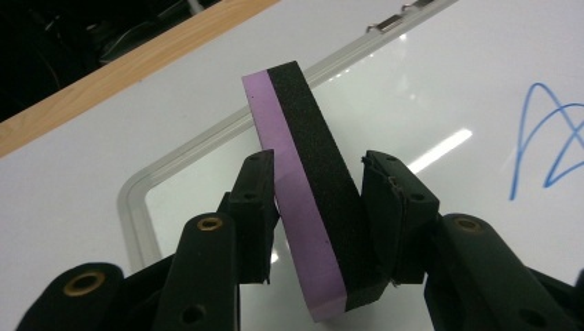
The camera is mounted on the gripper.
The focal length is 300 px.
[request] What's the as-the-crow-flies distance from pixel (251, 232) to pixel (115, 185) in inches? Tell me briefly.
[reply] Estimated: 7.0 inches.
[request] Which one is closer up, pixel (473, 233) or pixel (115, 185)? Tell me briefly.
[reply] Pixel (473, 233) is the nearer one.
[request] With pixel (262, 196) as zero, what's the depth of pixel (230, 116) in inches? Tell me briefly.
[reply] 5.1 inches.
[request] Pick the nearer of pixel (481, 199) and pixel (134, 188). Tell me briefly.
[reply] Pixel (481, 199) is nearer the lens.
[request] How far from pixel (262, 196) is pixel (473, 233) in inches? Tell me briefly.
[reply] 1.9 inches or so.
[request] Camera distance of pixel (251, 232) in inches? Tell me briefly.
[reply] Close to 2.9 inches.
[request] I need the actual distance from pixel (230, 116) to pixel (481, 199), not the on-screen one. (in inches) Tell me briefly.
[reply] About 6.0 inches apart.
